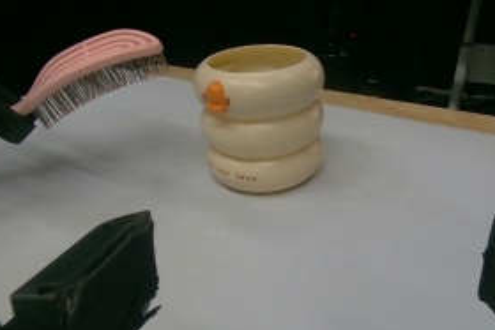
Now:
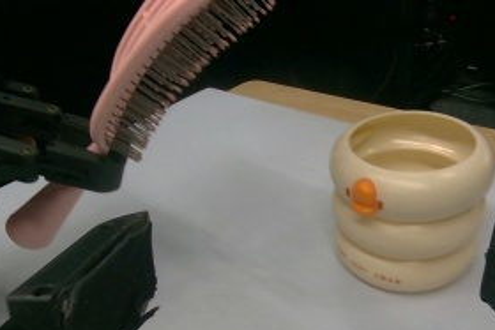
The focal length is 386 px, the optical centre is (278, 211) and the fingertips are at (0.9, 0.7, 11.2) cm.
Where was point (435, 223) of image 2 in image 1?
[279, 120]
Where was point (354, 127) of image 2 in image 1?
[215, 55]
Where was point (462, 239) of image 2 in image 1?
[305, 137]
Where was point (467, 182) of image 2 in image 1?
[301, 83]
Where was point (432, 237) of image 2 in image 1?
[279, 135]
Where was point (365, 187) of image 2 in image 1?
[215, 88]
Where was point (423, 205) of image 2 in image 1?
[264, 100]
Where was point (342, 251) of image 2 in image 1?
[211, 163]
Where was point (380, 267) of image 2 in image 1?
[240, 168]
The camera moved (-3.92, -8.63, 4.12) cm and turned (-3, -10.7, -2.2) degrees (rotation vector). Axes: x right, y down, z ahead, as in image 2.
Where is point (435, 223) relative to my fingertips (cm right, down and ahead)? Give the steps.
Same point in image 1: (279, 120)
Lens distortion: small
With the camera's turn undone = (279, 120) rotated by (3, 10.7, 2.2) degrees = (357, 98)
Parallax in y = 98 - 223 = -125 px
Pixels from centre = 98 - 211 = -113 px
Depth = (focal length · move down - pixels from centre · move ahead) / parallax = (386 · (-8.63) - (-113) · 4.12) / (-125) = (-3331.18 - (-465.56)) / (-125) = -2865.62 / (-125) = 22.9 cm
Right of the camera = (x - centre x) · depth / focal length = (435 - 278) · 22.9 / 386 = 9.3 cm
Down from the camera = (y - centre y) · depth / focal length = (223 - 211) · 22.9 / 386 = 0.7 cm
From the fingertips = (right, down, depth) - fingertips = (9.3, 0.7, 22.9) - (0.9, 0.7, 11.2) = (8.4, 0.0, 11.7) cm
Between the fingers? no
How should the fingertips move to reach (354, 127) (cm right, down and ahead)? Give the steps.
Same point in image 1: (215, 55)
Lens distortion: small
With the camera's turn undone = (215, 55) rotated by (3, 10.7, 2.2) degrees = (294, 32)
Parallax in y = 32 - 127 = -95 px
Pixels from centre = 32 - 211 = -179 px
Depth = (focal length · move down - pixels from centre · move ahead) / parallax = (386 · (-8.63) - (-179) · 4.12) / (-95) = (-3331.18 - (-737.48)) / (-95) = -2593.7 / (-95) = 27.3 cm
Right of the camera = (x - centre x) · depth / focal length = (354 - 278) · 27.3 / 386 = 5.4 cm
Down from the camera = (y - centre y) · depth / focal length = (127 - 211) · 27.3 / 386 = -5.9 cm
From the fingertips = (right, down, depth) - fingertips = (5.4, -5.9, 27.3) - (0.9, 0.7, 11.2) = (4.5, -6.6, 16.1) cm
Between the fingers? no
